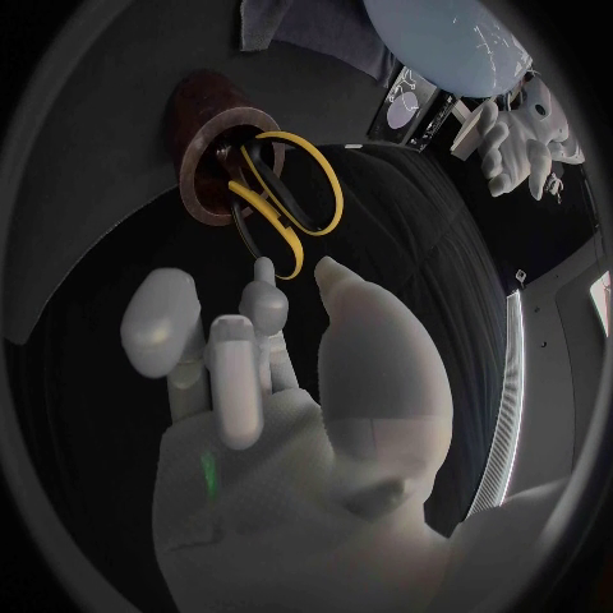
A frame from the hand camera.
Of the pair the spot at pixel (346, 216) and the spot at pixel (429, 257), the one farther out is the spot at pixel (429, 257).
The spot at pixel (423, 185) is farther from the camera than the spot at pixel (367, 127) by 78.8 centimetres.
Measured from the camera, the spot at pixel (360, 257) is 61.6 centimetres away.
